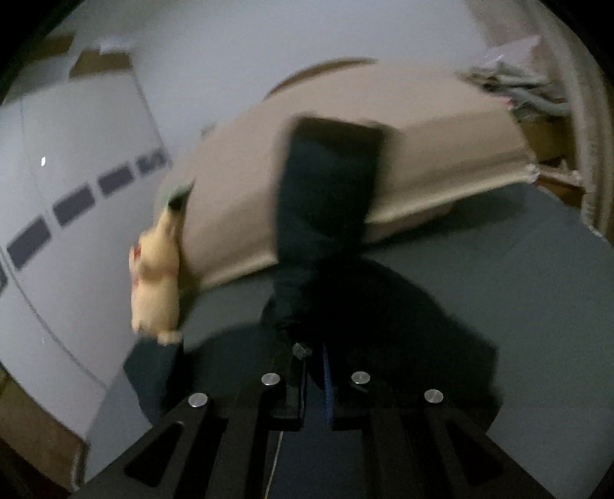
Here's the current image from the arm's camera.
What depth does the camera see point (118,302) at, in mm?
Approx. 1122 mm.
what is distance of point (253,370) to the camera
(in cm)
Approx. 36.4 cm.
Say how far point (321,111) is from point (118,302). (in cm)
Approx. 150.6 cm.
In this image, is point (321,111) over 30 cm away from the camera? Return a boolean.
True
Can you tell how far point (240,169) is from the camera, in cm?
Approx. 52.8 cm.
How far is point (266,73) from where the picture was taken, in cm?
Approx. 118.1 cm.
